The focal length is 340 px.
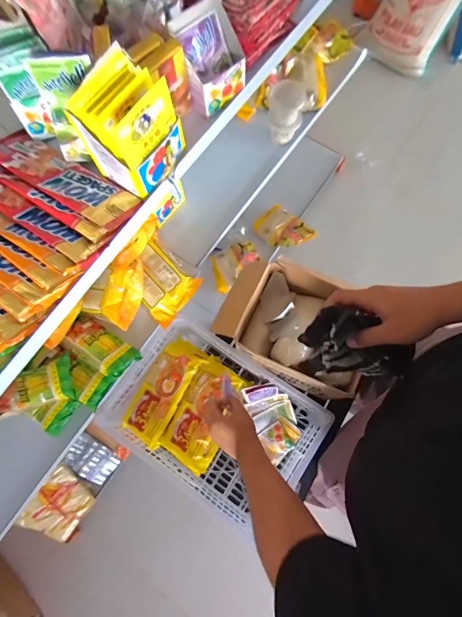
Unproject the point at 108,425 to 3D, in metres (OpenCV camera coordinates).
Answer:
(-0.282, 0.270, 0.783)

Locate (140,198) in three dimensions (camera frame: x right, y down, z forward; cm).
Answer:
(-13.7, -16.7, 51.5)

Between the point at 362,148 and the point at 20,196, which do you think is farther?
the point at 362,148

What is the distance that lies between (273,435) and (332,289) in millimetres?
385

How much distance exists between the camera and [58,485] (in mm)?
1025

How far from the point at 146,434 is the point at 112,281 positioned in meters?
0.356

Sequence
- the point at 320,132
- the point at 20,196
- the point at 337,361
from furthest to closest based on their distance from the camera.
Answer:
the point at 320,132
the point at 20,196
the point at 337,361

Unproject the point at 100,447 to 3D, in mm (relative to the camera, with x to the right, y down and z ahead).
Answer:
(-423, 449, 1104)

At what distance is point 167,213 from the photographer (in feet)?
2.874

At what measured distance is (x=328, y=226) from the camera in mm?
2345

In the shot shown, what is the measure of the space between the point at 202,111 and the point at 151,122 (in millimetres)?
157

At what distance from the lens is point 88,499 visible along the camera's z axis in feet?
3.533

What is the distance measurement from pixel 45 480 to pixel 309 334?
39.57 inches

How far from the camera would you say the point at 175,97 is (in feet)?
1.709

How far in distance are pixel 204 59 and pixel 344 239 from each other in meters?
2.027

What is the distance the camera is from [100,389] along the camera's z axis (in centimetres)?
74.7

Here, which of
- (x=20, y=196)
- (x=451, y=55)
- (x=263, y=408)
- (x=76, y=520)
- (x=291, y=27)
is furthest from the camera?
(x=451, y=55)

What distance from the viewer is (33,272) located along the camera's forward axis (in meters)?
0.450

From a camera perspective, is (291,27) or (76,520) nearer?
(291,27)

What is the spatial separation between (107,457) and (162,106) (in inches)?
41.27

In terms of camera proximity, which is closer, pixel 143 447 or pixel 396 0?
pixel 143 447

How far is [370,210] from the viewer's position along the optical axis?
2252 millimetres

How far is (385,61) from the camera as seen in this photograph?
1.639 m
